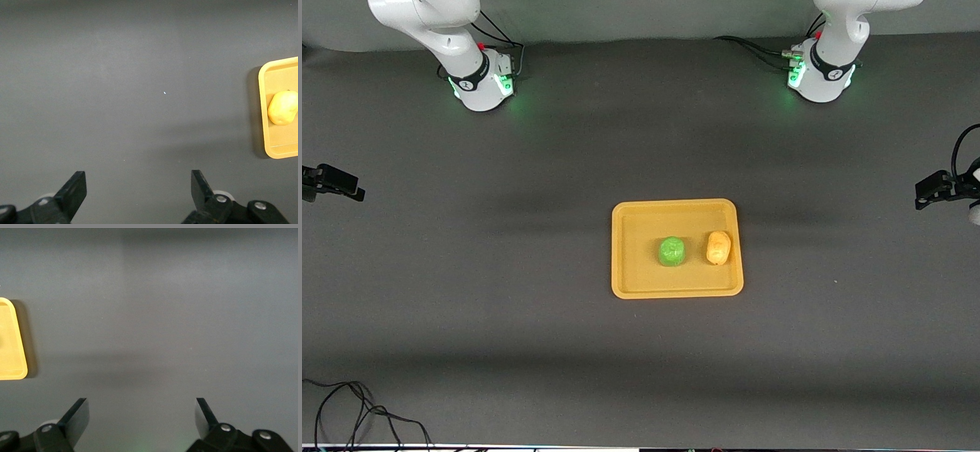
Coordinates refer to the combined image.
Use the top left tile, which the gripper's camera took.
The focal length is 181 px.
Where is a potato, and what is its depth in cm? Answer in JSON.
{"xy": [282, 107], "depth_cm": 44.7}
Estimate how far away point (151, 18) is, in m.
0.468
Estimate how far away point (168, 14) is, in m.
0.466
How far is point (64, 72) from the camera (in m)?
0.489
